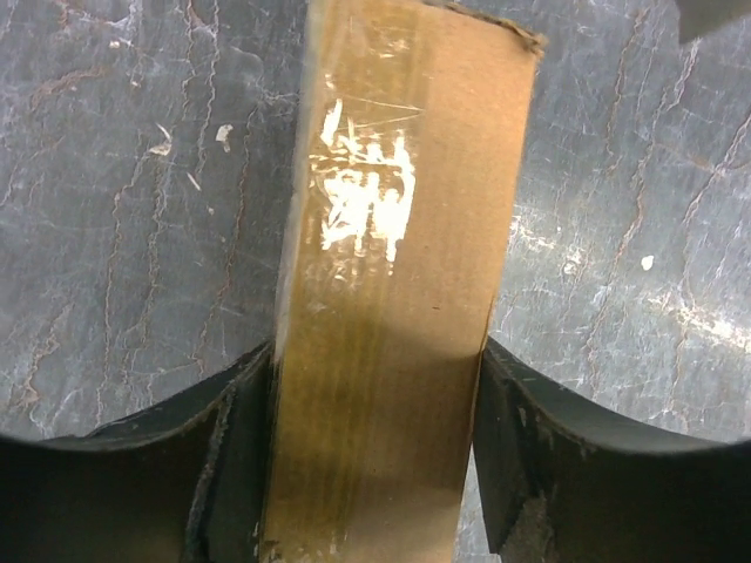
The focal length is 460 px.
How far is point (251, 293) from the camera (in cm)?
19.7
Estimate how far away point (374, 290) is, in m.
0.110
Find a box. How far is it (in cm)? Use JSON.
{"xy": [418, 87], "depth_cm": 10.7}
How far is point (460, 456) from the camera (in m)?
0.117
